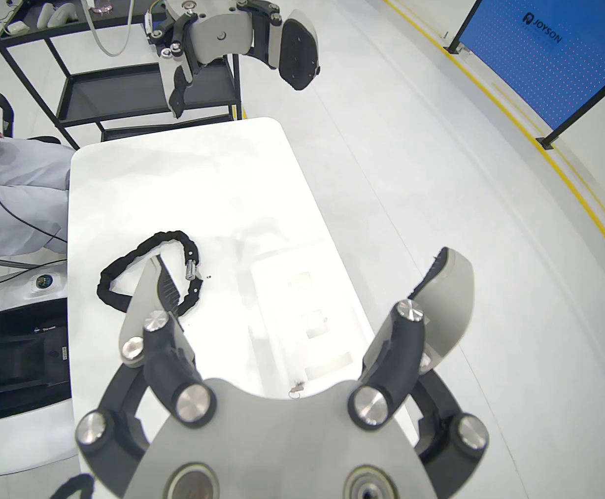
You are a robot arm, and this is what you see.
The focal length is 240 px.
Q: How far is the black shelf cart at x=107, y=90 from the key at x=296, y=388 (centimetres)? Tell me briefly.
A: The distance is about 141.9 cm.
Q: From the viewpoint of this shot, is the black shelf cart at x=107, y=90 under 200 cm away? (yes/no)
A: yes
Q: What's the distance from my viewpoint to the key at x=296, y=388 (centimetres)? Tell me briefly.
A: Close to 42.7 cm.
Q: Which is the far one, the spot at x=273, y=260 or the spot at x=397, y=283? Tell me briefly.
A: My answer is the spot at x=397, y=283.
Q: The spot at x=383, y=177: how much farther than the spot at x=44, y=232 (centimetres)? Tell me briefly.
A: Depth difference is 93.2 cm.
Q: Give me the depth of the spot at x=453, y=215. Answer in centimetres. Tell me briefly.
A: About 148.6 cm.
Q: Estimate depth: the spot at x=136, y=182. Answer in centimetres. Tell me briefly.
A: Roughly 56.3 cm from the viewpoint.
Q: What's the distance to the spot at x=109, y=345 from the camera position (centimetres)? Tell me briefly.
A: Approximately 42.7 cm.
